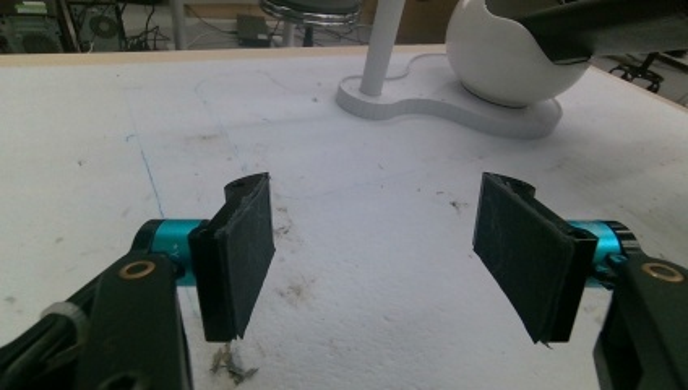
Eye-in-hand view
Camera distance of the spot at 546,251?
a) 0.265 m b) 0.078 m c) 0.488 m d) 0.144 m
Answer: b)
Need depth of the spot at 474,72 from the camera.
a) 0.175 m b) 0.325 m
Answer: b)
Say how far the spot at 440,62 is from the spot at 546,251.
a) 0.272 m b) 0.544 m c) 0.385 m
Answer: c)
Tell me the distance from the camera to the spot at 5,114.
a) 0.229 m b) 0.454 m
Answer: a)
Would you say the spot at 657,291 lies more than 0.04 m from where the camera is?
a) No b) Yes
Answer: b)
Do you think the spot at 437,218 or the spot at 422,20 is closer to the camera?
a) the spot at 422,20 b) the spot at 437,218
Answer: b)
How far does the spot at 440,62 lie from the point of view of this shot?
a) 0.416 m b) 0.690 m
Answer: a)
